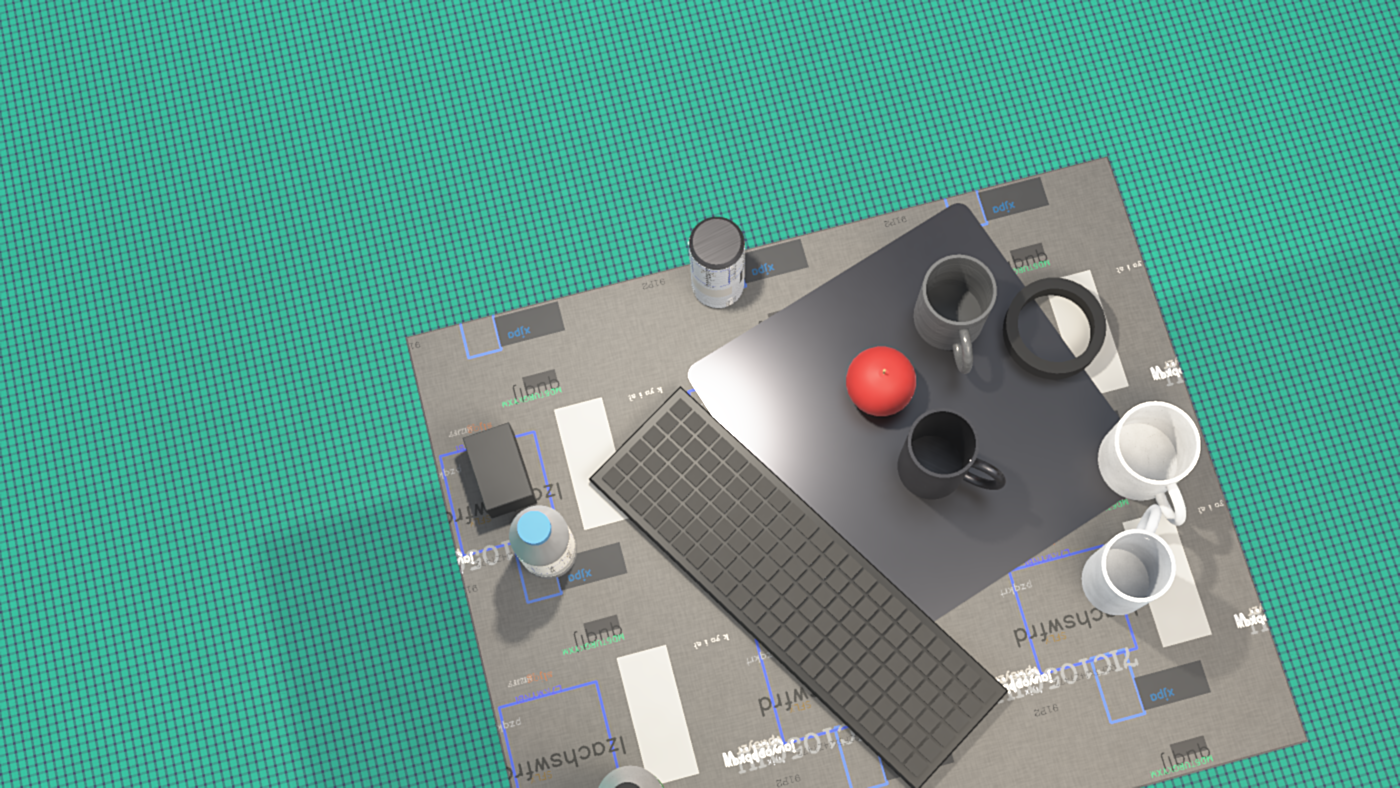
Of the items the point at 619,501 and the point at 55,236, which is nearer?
the point at 619,501

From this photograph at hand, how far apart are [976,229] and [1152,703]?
501 mm

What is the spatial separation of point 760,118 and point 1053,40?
48.7 centimetres

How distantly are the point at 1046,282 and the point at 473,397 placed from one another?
0.584m

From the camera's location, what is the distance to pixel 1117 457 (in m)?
1.697

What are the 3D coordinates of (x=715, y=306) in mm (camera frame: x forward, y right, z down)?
(1811, 16, -88)

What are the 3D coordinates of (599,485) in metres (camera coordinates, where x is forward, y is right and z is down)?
(1.765, -0.098, 0.090)

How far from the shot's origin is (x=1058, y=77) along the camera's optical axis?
9.402 feet

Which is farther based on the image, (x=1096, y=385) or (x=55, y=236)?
(x=55, y=236)

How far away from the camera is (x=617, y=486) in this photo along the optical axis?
1.764 metres

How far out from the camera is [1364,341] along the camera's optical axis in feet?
9.028

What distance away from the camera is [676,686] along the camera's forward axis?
173.0 centimetres

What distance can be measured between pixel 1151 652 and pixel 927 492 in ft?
0.864

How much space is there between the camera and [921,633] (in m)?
1.721

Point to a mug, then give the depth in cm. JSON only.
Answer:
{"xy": [1151, 455], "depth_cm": 177.2}

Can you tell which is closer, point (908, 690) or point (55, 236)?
point (908, 690)

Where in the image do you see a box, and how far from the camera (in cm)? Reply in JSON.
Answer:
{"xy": [499, 470], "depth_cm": 173.9}

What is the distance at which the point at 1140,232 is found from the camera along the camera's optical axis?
110.26 inches

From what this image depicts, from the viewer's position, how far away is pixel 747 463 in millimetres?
1768
